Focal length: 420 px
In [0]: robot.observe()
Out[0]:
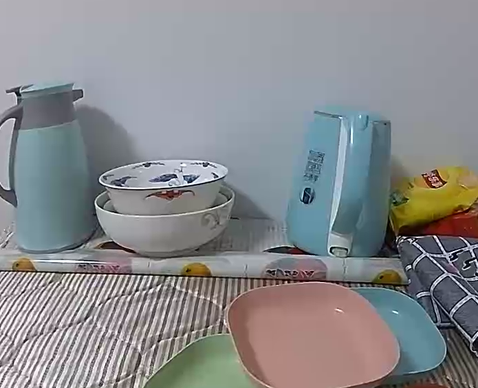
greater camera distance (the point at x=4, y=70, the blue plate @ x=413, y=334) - the point at x=4, y=70
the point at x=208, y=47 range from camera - 63.2 centimeters
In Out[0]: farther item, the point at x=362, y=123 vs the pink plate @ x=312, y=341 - the point at x=362, y=123
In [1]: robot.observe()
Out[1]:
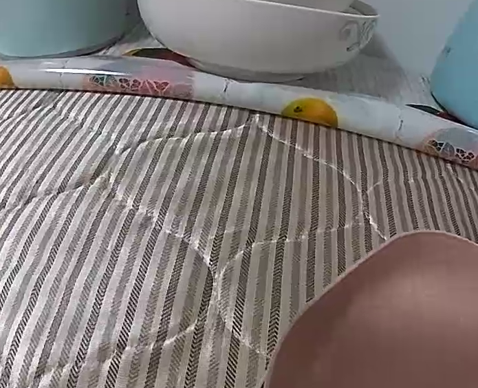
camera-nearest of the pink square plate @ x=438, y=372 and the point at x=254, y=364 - the pink square plate @ x=438, y=372
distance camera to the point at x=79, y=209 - 21.7 centimeters
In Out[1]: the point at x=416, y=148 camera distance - 29.6 centimeters
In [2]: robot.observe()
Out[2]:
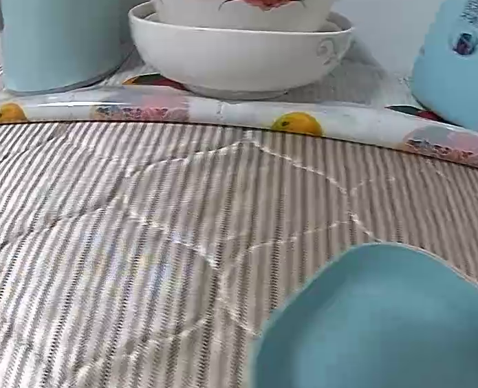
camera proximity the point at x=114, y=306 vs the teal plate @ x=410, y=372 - the teal plate @ x=410, y=372
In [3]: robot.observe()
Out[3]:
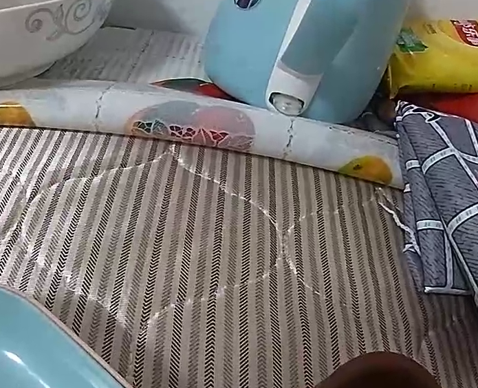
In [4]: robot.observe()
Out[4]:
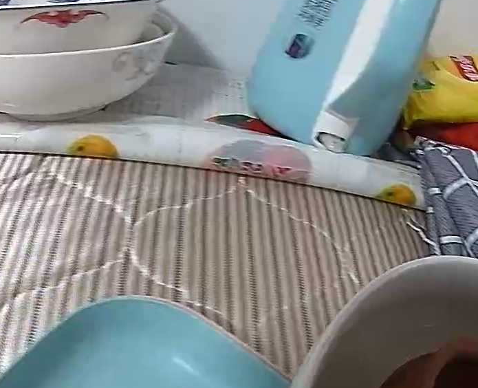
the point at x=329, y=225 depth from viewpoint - 31.7 centimeters
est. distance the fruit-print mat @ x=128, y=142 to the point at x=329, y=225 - 16.3 centimeters
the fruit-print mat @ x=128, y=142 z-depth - 30.1 centimeters
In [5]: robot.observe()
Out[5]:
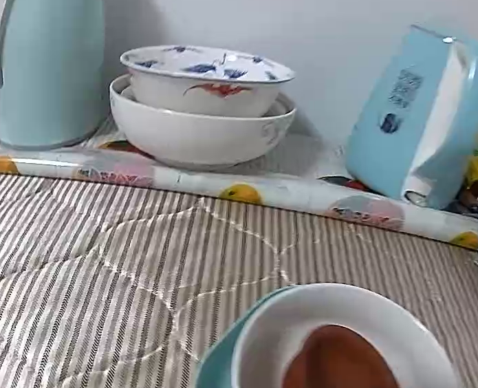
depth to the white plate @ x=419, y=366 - 20.4 centimeters
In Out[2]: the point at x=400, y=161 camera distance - 32.4 centimeters
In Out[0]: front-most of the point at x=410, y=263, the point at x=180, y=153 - the point at x=410, y=263
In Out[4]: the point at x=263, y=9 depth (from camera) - 43.8 centimeters
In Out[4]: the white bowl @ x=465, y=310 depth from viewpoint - 12.3 centimeters
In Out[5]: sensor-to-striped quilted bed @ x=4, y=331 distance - 25.1 centimeters
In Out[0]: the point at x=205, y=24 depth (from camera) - 62.0 centimeters
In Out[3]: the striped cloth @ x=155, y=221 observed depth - 23.1 centimeters
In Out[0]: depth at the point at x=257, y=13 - 61.4 centimeters
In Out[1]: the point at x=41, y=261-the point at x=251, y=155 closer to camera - the point at x=41, y=261
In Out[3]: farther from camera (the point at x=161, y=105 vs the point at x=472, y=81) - the point at x=472, y=81
